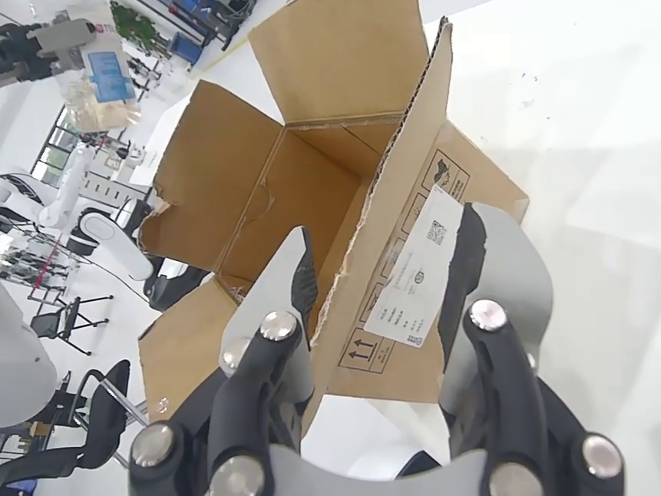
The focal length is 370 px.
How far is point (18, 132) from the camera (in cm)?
556.1
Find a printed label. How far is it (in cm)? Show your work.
Position in the image: (411, 299)
Edges: (391, 339), (458, 202)
Size in pixels = sqrt((458 - 391)^2 + (339 - 202)^2) = 153 px
True size: about 12.7 cm
Depth = focal length * true size / size in pixels = 370 * 12.7 / 153 = 30.7 cm
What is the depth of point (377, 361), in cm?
29.7
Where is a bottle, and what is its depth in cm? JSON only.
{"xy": [97, 88], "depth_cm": 34.7}
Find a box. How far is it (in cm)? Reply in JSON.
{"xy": [274, 175], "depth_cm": 51.9}
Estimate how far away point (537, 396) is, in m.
0.070
